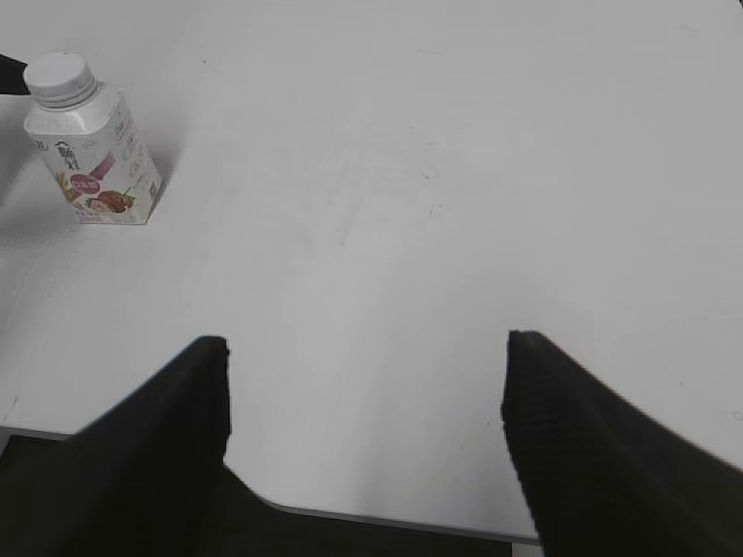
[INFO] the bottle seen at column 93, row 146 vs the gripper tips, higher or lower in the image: Higher.
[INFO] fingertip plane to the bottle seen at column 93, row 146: 28.6 centimeters.
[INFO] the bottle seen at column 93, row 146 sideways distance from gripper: Left 17.9 centimeters.
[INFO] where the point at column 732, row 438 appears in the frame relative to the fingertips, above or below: Below.
